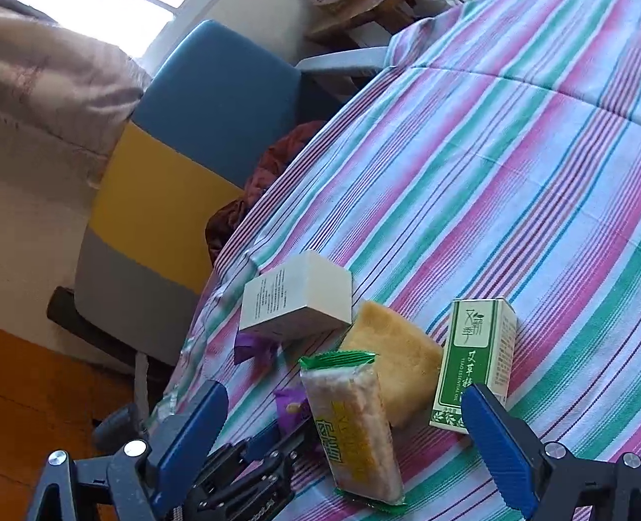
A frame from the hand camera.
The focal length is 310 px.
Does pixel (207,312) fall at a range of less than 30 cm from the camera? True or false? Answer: False.
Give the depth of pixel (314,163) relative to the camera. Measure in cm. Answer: Maybe 39.8 cm.
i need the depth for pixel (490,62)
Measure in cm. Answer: About 24.0 cm from the camera.
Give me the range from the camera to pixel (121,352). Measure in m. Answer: 1.083 m or so.
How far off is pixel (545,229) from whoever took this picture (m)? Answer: Looks like 0.155 m.
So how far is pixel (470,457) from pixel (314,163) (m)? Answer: About 0.369 m apart.
